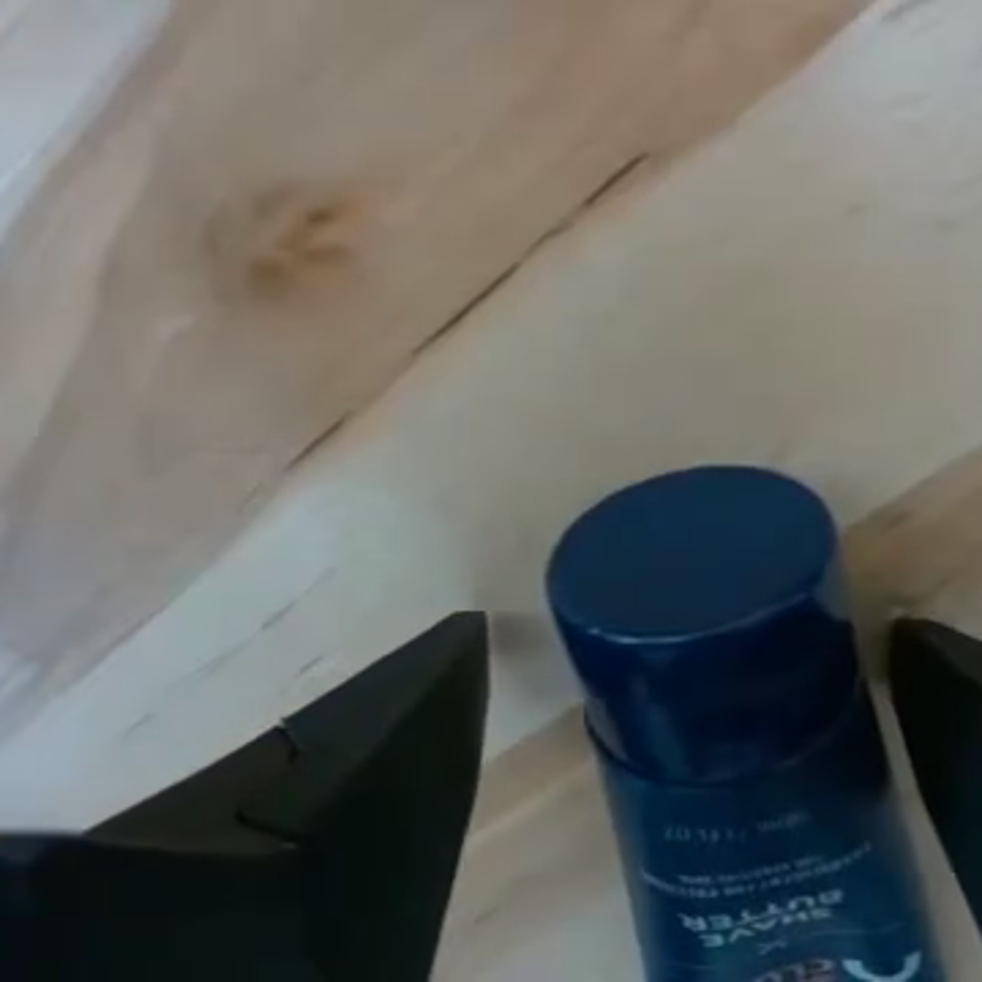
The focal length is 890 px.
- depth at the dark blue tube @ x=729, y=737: 8.8 centimetres.
